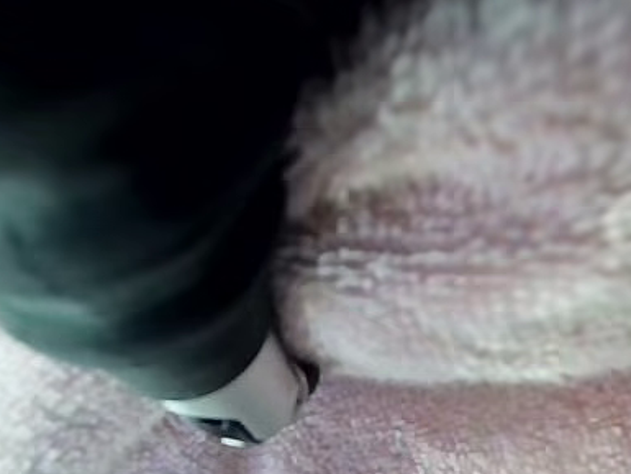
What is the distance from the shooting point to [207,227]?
7.2 centimetres

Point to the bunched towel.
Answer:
(562, 468)

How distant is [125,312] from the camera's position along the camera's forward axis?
75 millimetres

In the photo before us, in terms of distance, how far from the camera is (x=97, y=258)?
6.7 centimetres

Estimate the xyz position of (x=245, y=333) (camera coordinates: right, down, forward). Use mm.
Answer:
(-13, 19, 93)

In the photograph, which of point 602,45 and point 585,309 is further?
point 585,309

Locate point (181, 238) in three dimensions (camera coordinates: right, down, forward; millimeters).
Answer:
(-19, 0, 70)

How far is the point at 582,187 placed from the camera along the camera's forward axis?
8.1cm

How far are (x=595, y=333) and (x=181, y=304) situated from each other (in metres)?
0.086

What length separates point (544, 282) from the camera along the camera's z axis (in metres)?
0.094

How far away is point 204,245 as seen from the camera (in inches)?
2.89

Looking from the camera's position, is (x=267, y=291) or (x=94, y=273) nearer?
(x=94, y=273)

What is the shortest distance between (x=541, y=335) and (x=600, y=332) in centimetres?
1.2

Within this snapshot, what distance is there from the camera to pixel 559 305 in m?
0.097

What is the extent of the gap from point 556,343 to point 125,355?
0.088 metres

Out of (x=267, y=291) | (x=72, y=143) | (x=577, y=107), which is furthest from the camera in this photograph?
(x=267, y=291)

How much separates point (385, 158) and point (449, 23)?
0.075ft

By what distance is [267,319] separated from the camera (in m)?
0.099
